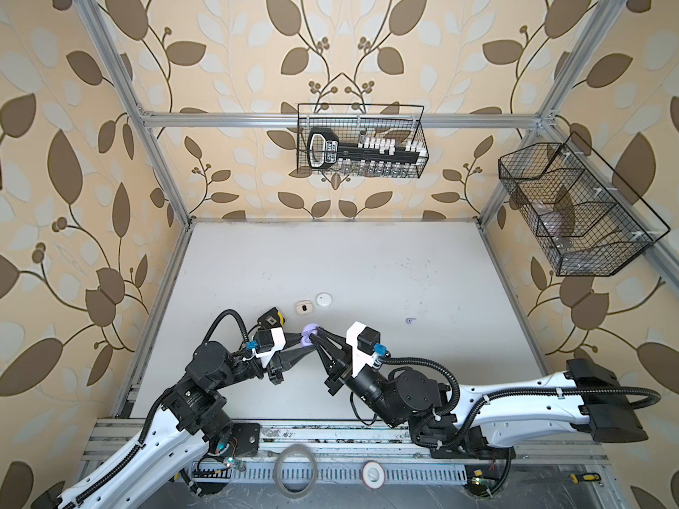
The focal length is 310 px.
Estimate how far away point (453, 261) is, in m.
1.10
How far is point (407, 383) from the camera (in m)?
0.47
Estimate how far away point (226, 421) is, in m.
0.67
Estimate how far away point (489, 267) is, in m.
1.09
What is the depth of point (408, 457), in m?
0.74
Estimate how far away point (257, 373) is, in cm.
54.3
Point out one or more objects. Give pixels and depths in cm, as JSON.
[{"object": "white earbud charging case", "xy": [324, 299], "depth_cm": 98.4}, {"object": "grey tape roll", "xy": [290, 448], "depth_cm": 70.5}, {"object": "yellow handled screwdriver", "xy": [575, 479], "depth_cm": 69.4}]
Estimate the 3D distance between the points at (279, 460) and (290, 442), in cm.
7.5
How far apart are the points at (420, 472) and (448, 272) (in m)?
0.61
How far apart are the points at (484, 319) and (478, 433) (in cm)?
40.8
